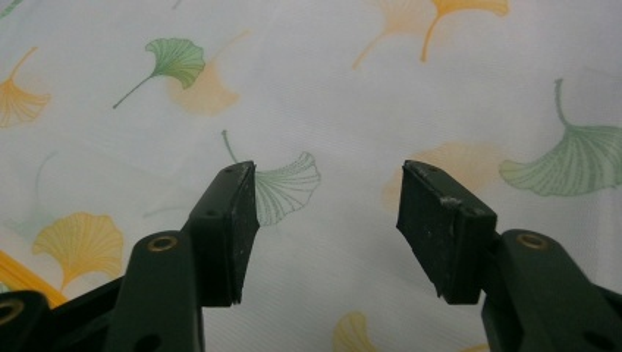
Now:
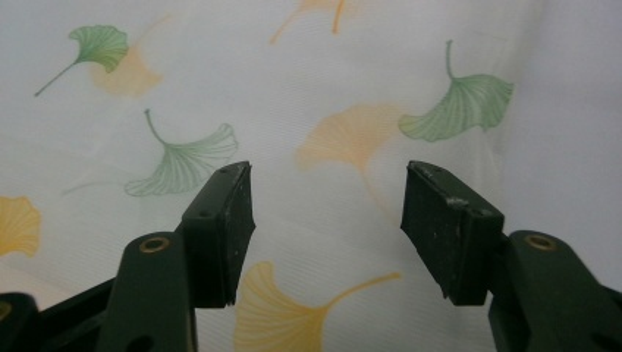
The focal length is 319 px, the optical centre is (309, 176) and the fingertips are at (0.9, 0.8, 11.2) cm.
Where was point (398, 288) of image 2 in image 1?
out of view
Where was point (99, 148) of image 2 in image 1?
[176, 169]
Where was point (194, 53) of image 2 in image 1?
[272, 73]
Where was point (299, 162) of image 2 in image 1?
[386, 200]
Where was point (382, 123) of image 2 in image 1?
[479, 166]
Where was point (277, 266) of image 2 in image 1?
[367, 316]
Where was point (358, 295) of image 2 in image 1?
out of view
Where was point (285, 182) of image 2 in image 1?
[371, 222]
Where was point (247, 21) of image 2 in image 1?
[327, 42]
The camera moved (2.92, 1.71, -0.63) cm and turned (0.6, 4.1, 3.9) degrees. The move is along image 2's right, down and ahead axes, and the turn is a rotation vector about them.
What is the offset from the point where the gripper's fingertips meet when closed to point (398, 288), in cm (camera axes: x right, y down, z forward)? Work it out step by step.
Match in image 1: out of view, so can't triangulate
Depth ≈ 11.8 cm
Right of the camera = (x - centre x) * depth / focal length = (398 - 309) * 11.8 / 319 = 3.3 cm
Down from the camera = (y - centre y) * depth / focal length = (288 - 176) * 11.8 / 319 = 4.1 cm
From the fingertips = (right, down, depth) - fingertips = (3.3, 4.1, 11.8) - (0.9, 0.8, 11.2) = (2.4, 3.3, 0.6) cm
Between the fingers? no
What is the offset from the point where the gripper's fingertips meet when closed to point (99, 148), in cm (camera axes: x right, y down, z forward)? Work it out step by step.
Match in image 1: (176, 169)
Lens distortion: small
With the camera's turn undone = (176, 169) rotated by (-0.6, -4.1, -3.9) degrees = (148, 182)
Shift in x = 148 - 99 = 49 px
Pixels from centre = 148 - 309 = -161 px
Depth = (focal length * move right - pixels from centre * move ahead) / shift = (319 * 2.92 - (-161) * (-0.63)) / 49 = (931.48 - 101.43) / 49 = 830.05 / 49 = 16.9 cm
Right of the camera ≈ -11.3 cm
Down from the camera ≈ -1.5 cm
From the fingertips = (right, down, depth) - fingertips = (-11.3, -1.5, 16.9) - (0.9, 0.8, 11.2) = (-12.2, -2.3, 5.7) cm
Between the fingers? no
